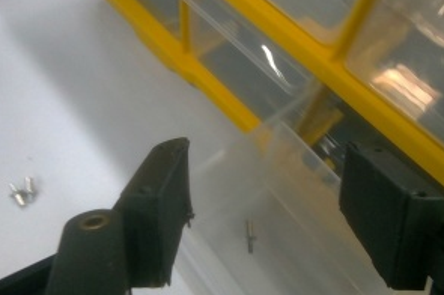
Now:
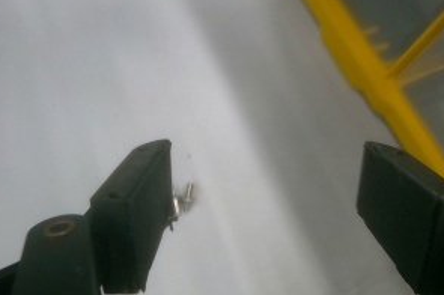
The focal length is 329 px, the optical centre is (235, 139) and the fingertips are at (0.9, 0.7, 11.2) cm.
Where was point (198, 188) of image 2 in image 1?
[40, 181]
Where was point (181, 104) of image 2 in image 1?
[17, 118]
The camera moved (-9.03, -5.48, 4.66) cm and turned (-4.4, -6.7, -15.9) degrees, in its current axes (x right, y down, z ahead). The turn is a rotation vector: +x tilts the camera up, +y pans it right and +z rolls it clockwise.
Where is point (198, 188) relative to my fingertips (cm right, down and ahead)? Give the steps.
In image 1: (40, 181)
Lens distortion: small
Without the rotation = (40, 181) rotated by (4.4, 6.7, 15.9) degrees = (88, 108)
Shift in x = 88 - 198 = -110 px
Pixels from centre = 88 - 235 = -147 px
Depth = (focal length * move right - pixels from centre * move ahead) / shift = (329 * (-9.03) - (-147) * 4.66) / (-110) = (-2970.87 - (-685.02)) / (-110) = -2285.85 / (-110) = 20.8 cm
Right of the camera = (x - centre x) * depth / focal length = (198 - 235) * 20.8 / 329 = -2.3 cm
Down from the camera = (y - centre y) * depth / focal length = (188 - 139) * 20.8 / 329 = 3.1 cm
Offset = (right, down, depth) - fingertips = (-2.3, 3.1, 20.8) - (0.9, 0.7, 11.2) = (-3.2, 2.4, 9.6) cm
Between the fingers? no
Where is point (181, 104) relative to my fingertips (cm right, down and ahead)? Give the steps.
In image 1: (17, 118)
Lens distortion: small
Without the rotation = (17, 118) rotated by (4.4, 6.7, 15.9) degrees = (82, 44)
Shift in x = 82 - 181 = -99 px
Pixels from centre = 82 - 235 = -153 px
Depth = (focal length * move right - pixels from centre * move ahead) / shift = (329 * (-9.03) - (-153) * 4.66) / (-99) = (-2970.87 - (-712.98)) / (-99) = -2257.89 / (-99) = 22.8 cm
Right of the camera = (x - centre x) * depth / focal length = (181 - 235) * 22.8 / 329 = -3.7 cm
Down from the camera = (y - centre y) * depth / focal length = (104 - 139) * 22.8 / 329 = -2.4 cm
Offset = (right, down, depth) - fingertips = (-3.7, -2.4, 22.8) - (0.9, 0.7, 11.2) = (-4.6, -3.1, 11.6) cm
Between the fingers? no
